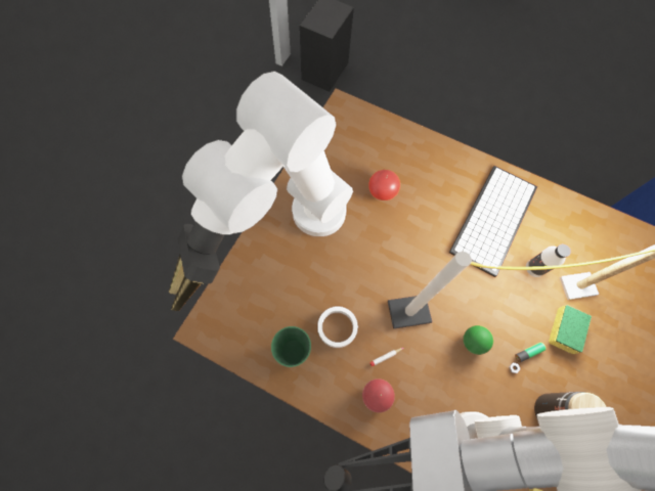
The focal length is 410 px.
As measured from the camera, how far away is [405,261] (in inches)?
41.68

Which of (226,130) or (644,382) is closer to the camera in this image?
(644,382)

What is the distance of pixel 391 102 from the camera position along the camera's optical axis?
2.40 meters

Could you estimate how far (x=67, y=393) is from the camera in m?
1.78

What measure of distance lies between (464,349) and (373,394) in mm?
259

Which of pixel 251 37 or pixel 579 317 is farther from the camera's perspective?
pixel 251 37

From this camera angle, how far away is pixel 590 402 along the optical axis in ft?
2.65

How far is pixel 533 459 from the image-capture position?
468 mm

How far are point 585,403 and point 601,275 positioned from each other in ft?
0.99

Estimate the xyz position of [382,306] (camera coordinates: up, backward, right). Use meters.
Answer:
(-0.149, -1.015, 0.134)

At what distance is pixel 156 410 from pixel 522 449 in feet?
5.50

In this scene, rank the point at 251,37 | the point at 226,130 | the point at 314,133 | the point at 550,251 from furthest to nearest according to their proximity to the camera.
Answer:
the point at 251,37, the point at 226,130, the point at 550,251, the point at 314,133

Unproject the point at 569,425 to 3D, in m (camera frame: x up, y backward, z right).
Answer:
(-0.196, -0.452, 0.264)

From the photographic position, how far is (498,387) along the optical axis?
0.95m

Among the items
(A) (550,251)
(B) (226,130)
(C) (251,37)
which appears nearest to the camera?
(A) (550,251)

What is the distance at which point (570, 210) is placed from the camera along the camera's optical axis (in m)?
1.13

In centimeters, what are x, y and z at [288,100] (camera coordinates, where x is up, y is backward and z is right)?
(21.3, -60.9, -5.8)

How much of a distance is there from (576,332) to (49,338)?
2.05 meters

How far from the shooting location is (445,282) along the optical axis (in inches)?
28.53

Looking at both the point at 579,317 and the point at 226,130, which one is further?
the point at 226,130

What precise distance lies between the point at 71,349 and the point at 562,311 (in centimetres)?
193.5

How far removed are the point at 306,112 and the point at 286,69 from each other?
6.764 feet

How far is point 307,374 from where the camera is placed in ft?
3.12
